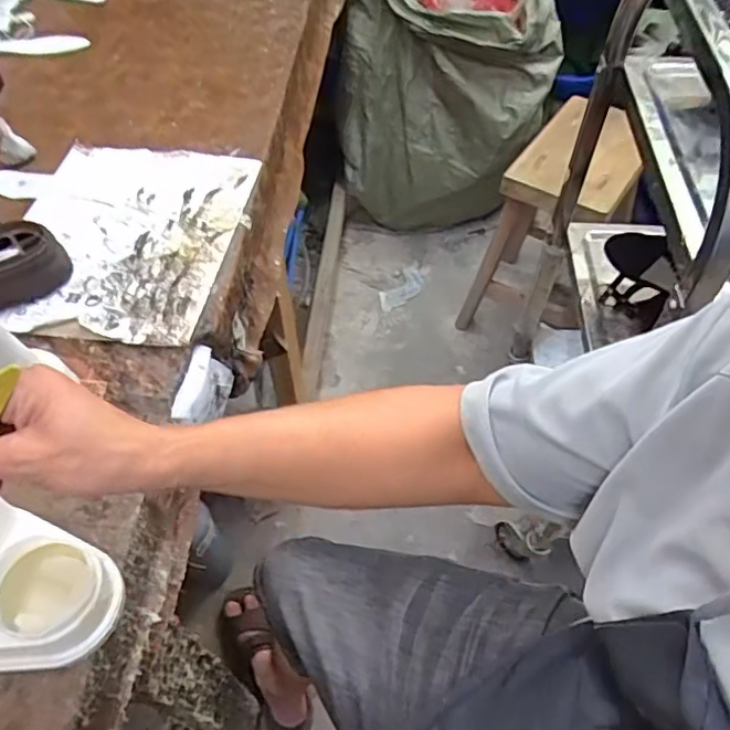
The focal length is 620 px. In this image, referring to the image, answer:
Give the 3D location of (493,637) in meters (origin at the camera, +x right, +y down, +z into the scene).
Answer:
(0.116, 0.249, 0.557)

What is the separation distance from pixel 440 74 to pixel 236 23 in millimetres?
527

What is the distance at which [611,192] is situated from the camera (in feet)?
3.731

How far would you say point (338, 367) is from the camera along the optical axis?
4.679 feet

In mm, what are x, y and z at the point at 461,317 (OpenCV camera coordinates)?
(222, -108, 1450)

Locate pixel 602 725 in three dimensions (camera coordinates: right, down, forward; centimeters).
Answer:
(12.4, 18.8, 31.8)

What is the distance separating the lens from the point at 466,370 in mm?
1393

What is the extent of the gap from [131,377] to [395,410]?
27.9cm

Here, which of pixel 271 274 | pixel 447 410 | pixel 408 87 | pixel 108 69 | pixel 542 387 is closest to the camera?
pixel 542 387

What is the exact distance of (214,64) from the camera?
91.0cm

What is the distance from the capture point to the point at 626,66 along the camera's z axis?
792 mm

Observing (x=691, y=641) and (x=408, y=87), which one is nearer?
(x=691, y=641)

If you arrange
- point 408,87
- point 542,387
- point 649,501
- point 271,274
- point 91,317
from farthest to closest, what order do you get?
point 408,87, point 271,274, point 91,317, point 542,387, point 649,501

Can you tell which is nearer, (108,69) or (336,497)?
(336,497)

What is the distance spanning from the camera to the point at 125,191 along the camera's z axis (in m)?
0.719

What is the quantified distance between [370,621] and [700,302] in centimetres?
42.7

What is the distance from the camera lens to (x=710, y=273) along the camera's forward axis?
55.7 cm

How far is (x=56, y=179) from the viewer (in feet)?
2.412

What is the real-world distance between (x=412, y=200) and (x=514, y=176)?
0.503 m

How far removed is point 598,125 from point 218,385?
2.175 ft

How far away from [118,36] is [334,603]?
2.845 feet

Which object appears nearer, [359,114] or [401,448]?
[401,448]

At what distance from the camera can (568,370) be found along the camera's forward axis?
0.369 metres
